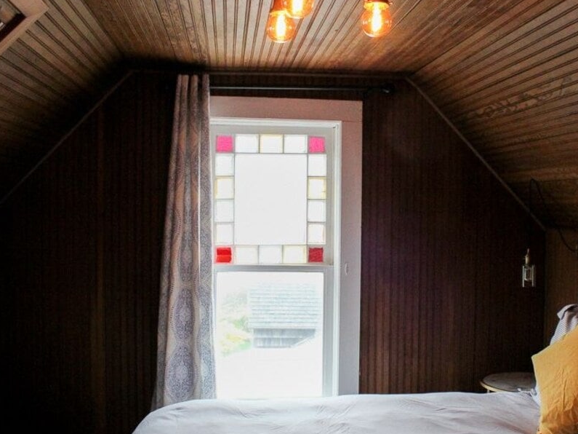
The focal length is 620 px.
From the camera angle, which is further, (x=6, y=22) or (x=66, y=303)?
(x=66, y=303)

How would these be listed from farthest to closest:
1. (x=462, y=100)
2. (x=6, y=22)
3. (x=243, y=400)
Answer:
(x=462, y=100) → (x=243, y=400) → (x=6, y=22)

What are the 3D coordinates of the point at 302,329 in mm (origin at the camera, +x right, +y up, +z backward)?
(79, -668, -3667)

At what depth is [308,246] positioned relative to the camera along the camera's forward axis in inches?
145

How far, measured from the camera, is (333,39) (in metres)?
2.93

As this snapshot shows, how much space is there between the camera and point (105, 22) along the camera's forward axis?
109 inches

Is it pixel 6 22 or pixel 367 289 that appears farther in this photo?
pixel 367 289

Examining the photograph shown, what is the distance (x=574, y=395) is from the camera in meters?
2.16

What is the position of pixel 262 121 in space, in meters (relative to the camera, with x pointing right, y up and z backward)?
(-0.15, 0.54, -3.59)

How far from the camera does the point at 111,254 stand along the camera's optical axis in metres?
3.51

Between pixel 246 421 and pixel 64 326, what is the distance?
1500 millimetres

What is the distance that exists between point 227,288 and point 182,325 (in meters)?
0.39

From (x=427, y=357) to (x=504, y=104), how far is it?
60.9 inches

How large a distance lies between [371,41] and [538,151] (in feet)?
3.31

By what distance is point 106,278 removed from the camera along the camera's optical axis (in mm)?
3502

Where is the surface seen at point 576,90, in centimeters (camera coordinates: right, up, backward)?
(116, 51, -244)

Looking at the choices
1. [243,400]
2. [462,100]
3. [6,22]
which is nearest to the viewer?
[6,22]

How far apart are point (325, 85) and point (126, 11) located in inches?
51.7

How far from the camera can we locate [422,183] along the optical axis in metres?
3.62

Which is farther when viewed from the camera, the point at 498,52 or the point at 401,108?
the point at 401,108

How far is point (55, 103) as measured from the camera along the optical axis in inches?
121

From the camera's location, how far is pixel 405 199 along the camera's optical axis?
362 centimetres

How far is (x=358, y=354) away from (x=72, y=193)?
184cm
